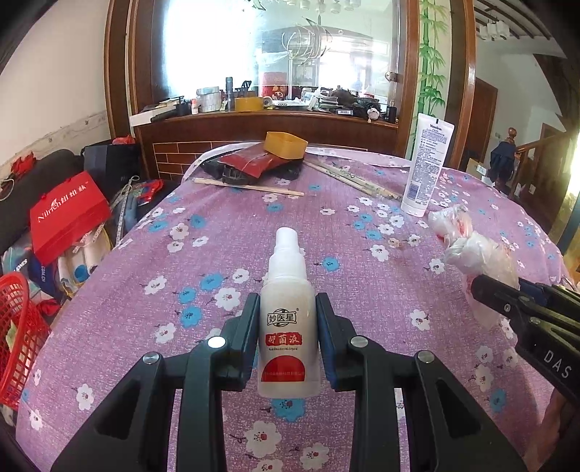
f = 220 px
1. distance from camera to pixel (106, 195)? Round it.
Looks like 77 cm.
2. Looking at this photo, what's the depth of pixel (435, 137)? Round it.
Roughly 25 cm from the viewpoint.
3. Under 7.7 cm from the camera, pixel (264, 294)?
No.
4. need distance pixel (264, 294) to pixel (309, 391)
Round it.
Straight line: 5 cm.
5. Which of pixel (112, 330) and pixel (309, 391) is at the front, depth-wise?
The nearer one is pixel (309, 391).
6. Report the depth value at pixel (217, 277). Round it.
It's roughly 21 cm from the lens.
7. Give me the range from the camera to pixel (241, 264). Round it.
Depth: 22 cm.
8. I need the actual distance from pixel (106, 195) to pixel (112, 330), not the on-screen one. Round it.
97 cm or so.
